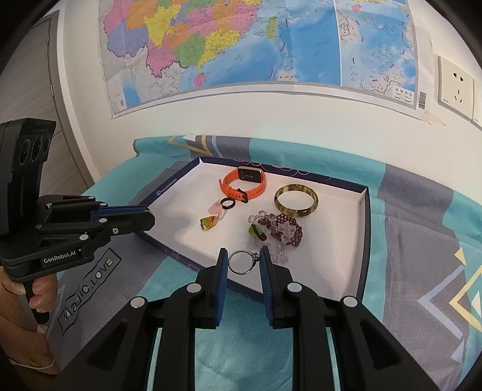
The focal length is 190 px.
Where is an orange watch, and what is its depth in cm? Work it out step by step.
Location: (250, 174)
Edge pixels: (225, 194), (264, 172)
Apparent span = sqrt((264 - 225)**2 + (194 - 172)**2) = 45 px
True span ~ 6.9 cm
Depth = focal length * true span / apparent span = 190 * 6.9 / 45 = 29.1 cm
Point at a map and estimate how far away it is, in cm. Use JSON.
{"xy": [189, 54], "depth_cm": 27.9}
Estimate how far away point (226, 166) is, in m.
0.320
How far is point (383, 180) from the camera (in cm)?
24.3
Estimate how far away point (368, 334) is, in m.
0.047
